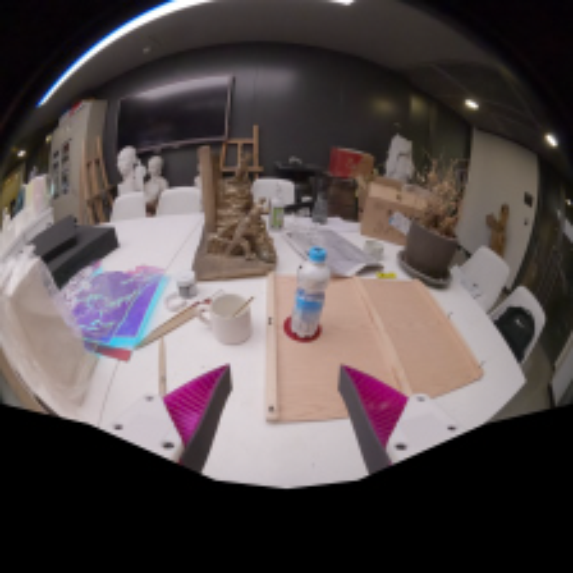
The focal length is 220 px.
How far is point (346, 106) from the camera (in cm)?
195.2
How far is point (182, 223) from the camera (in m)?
1.051
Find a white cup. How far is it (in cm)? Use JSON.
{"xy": [228, 328], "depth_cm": 43.8}
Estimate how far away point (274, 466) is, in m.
0.261
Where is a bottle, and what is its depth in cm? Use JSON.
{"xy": [313, 277], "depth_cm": 40.4}
